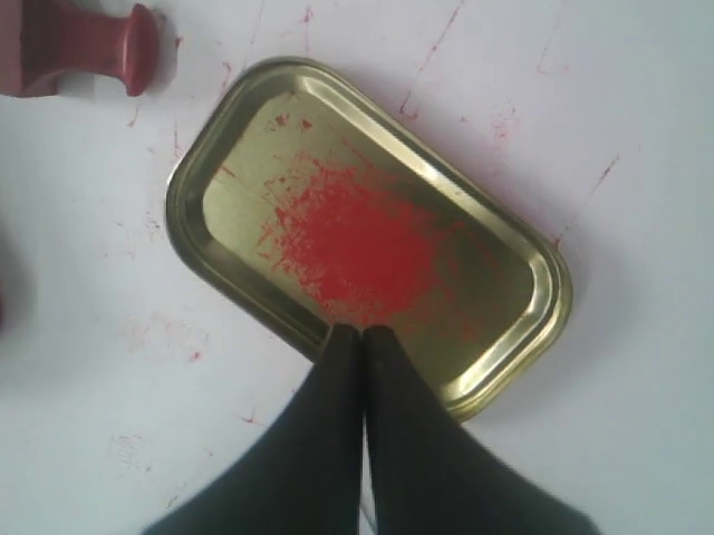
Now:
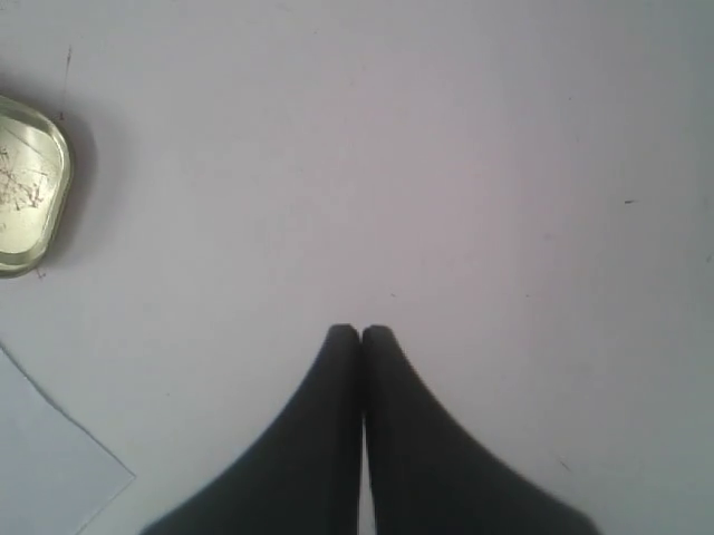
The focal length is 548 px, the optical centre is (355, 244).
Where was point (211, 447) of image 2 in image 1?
out of view
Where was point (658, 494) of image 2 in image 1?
out of view
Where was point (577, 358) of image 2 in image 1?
out of view
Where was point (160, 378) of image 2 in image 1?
out of view
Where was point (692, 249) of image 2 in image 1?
out of view
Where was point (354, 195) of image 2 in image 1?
out of view
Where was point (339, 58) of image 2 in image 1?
out of view
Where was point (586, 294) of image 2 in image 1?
out of view
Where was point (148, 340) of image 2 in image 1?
out of view
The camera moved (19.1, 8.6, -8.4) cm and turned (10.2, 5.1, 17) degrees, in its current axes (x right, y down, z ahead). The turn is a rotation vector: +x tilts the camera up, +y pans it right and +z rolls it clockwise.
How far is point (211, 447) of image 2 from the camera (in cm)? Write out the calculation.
Match in image 1: out of view, so can't triangulate
Estimated depth ≈ 28.9 cm
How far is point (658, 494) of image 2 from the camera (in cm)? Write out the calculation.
Match in image 1: out of view, so can't triangulate
Estimated depth ≈ 29.0 cm
